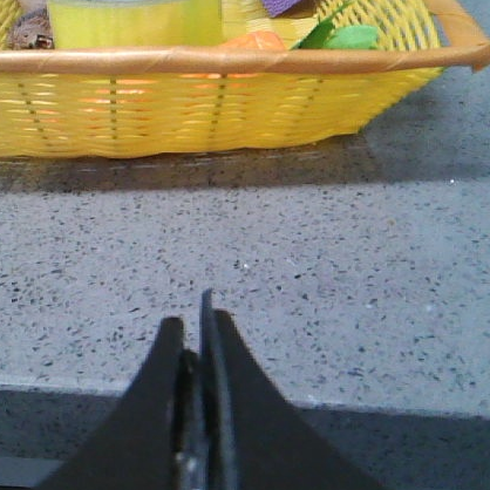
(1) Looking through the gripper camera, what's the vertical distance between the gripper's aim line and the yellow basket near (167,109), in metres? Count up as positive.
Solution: 0.017
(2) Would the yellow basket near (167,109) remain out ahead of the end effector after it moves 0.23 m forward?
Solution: No
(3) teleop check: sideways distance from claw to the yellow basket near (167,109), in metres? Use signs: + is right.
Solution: -0.013
